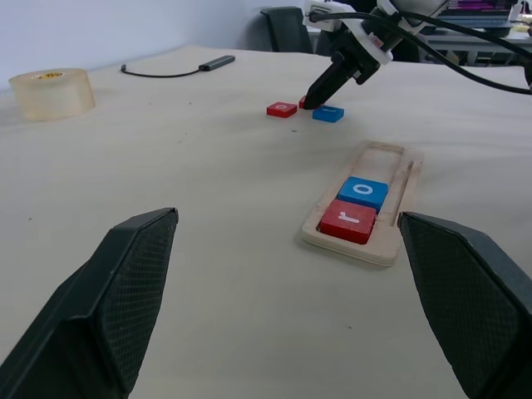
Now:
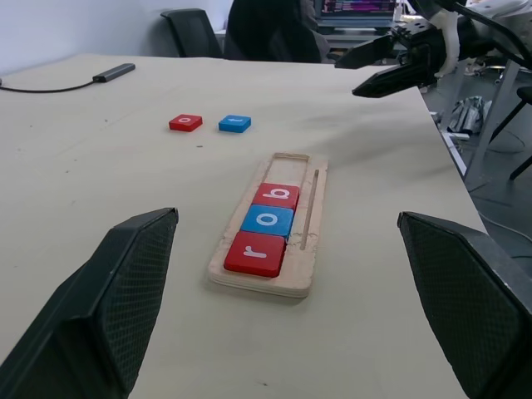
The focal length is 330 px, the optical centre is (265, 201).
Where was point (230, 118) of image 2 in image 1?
[324, 108]
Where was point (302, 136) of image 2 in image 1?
[395, 129]
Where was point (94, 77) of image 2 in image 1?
[200, 66]
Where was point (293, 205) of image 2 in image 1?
[386, 187]
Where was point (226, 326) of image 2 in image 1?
[316, 280]
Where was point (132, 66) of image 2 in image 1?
[232, 58]
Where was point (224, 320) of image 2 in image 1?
[315, 275]
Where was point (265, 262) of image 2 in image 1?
[358, 230]
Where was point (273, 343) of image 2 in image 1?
[359, 301]
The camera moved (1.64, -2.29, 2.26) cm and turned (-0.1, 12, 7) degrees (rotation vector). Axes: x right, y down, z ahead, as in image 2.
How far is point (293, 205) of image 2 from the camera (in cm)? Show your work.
Same point in image 1: (386, 187)
Lens distortion: small
Corrected for the turn = (386, 187) rotated by (0.1, -12, -7) degrees = (310, 177)
Parallax in y = 177 - 205 = -28 px
Pixels from centre = 177 - 201 = -24 px
Depth = (focal length * move down - pixels from centre * move ahead) / parallax = (330 * (-2.29) - (-24) * 2.26) / (-28) = (-755.7 - (-54.24)) / (-28) = -701.46 / (-28) = 25.1 cm
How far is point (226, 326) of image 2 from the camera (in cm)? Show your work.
Same point in image 1: (316, 280)
Lens distortion: small
Corrected for the turn = (316, 280) rotated by (0.1, -12, -7) degrees = (256, 276)
Parallax in y = 276 - 326 = -50 px
Pixels from centre = 276 - 201 = 75 px
Depth = (focal length * move down - pixels from centre * move ahead) / parallax = (330 * (-2.29) - 75 * 2.26) / (-50) = (-755.7 - 169.5) / (-50) = -925.2 / (-50) = 18.5 cm
